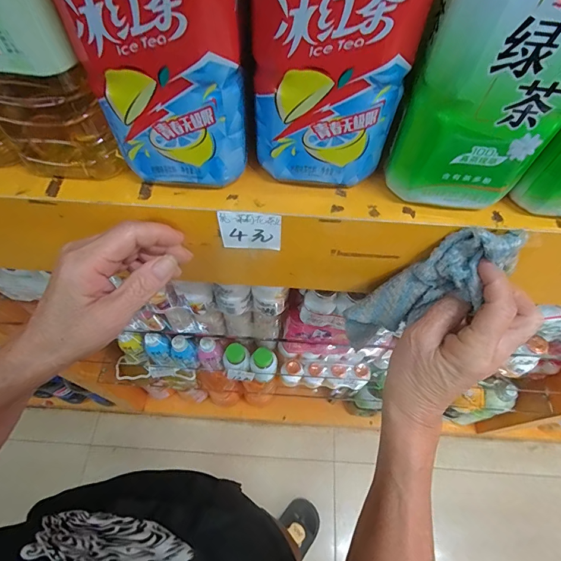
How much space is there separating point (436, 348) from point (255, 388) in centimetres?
79.8

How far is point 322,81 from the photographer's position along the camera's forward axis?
207 mm

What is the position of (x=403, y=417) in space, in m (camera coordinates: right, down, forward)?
(0.095, 0.106, 0.287)

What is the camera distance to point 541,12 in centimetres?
16.0

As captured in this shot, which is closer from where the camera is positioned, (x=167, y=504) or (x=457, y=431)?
(x=167, y=504)

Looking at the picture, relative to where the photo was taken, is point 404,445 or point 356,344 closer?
point 404,445

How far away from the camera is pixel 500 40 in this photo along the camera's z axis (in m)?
0.172

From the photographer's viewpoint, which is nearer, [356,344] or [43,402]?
[356,344]

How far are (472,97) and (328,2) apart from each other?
0.294 feet

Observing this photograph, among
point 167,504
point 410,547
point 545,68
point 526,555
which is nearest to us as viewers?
point 545,68

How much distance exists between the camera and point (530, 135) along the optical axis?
212 mm

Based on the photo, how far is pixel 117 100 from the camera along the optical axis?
0.719ft

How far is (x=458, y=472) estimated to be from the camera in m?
1.223

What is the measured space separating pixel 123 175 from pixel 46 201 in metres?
0.058

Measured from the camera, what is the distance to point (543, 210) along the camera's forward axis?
26.6 cm

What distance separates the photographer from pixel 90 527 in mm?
290

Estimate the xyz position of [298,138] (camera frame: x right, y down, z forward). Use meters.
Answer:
(0.012, -0.094, 0.244)

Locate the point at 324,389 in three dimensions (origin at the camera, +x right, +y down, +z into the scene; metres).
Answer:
(0.107, 0.263, 0.891)

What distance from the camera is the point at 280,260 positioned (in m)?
0.338

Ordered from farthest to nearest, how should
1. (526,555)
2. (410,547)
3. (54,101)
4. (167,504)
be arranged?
1. (526,555)
2. (167,504)
3. (410,547)
4. (54,101)

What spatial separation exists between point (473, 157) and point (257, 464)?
1.228 meters

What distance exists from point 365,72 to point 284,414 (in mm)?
1143

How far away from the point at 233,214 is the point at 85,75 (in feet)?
0.397
